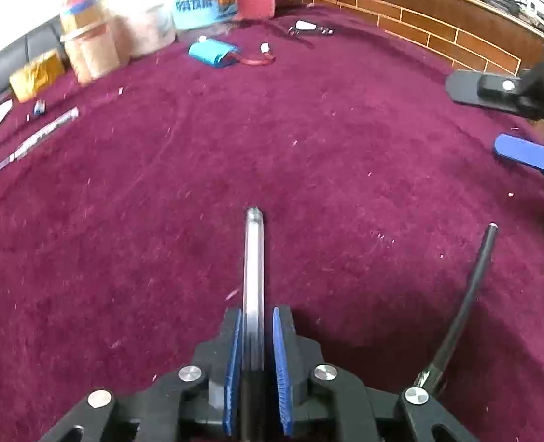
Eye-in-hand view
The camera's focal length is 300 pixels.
(1) The black pen at (463, 304) closer than the maroon tablecloth at (320, 140)? Yes or no?
Solution: yes
(2) Estimate how far from the lens the spot at (406, 198) is. Answer in a sentence.
Solution: From the lens, the spot at (406, 198) is about 6.5 inches away.
(3) Is the spot at (371, 196) in excess of 4.7 inches from the lens? Yes or no?
Solution: yes
(4) How far from the camera would you say the spot at (313, 318) is? Answer in a sentence.
Solution: Measured from the camera, the spot at (313, 318) is 4.9 inches away.
